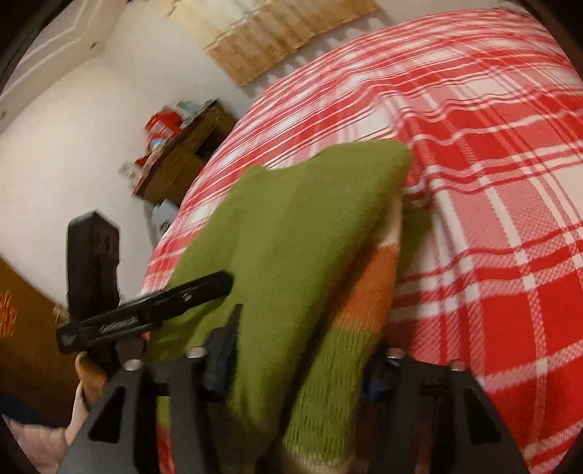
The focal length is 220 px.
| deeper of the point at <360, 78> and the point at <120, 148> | The point at <120, 148>. |
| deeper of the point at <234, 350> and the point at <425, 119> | The point at <425, 119>. |
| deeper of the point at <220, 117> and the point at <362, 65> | The point at <220, 117>. |
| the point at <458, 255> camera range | 8.8 centimetres. |
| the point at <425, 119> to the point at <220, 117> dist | 224.4 centimetres. |
